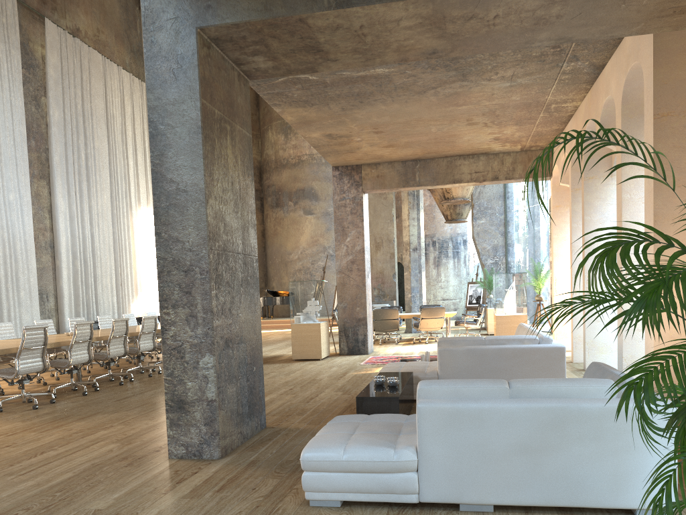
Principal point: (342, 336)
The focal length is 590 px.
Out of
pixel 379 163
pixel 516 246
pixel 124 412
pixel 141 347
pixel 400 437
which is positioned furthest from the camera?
pixel 516 246

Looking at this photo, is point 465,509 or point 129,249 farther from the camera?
point 129,249

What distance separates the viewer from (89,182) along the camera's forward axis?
1680cm

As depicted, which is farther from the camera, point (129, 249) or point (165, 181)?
point (129, 249)

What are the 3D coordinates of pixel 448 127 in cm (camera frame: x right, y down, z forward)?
(169, -335, 940)

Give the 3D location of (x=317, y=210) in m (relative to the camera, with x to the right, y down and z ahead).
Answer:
(-1.13, -5.52, 25.77)

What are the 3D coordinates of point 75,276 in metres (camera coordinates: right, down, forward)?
(-7.33, -1.66, 16.12)

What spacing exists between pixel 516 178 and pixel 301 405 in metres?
7.06

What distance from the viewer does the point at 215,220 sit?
4621mm

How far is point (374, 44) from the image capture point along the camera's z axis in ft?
15.7

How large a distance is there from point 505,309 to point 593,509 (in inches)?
1044

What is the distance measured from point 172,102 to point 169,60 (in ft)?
1.03

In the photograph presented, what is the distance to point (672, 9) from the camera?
4.38 meters

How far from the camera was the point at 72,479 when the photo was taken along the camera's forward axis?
4239mm

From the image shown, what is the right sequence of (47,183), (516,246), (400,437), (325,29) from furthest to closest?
1. (516,246)
2. (47,183)
3. (325,29)
4. (400,437)

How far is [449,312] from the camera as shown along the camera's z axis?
1467cm

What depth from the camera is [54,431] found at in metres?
5.88

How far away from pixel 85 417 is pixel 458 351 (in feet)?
13.8

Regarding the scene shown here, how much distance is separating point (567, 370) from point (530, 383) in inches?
231

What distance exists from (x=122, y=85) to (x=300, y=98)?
44.4 feet

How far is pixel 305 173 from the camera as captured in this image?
25.7 meters

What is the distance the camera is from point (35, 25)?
15.0 meters

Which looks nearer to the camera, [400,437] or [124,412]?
[400,437]
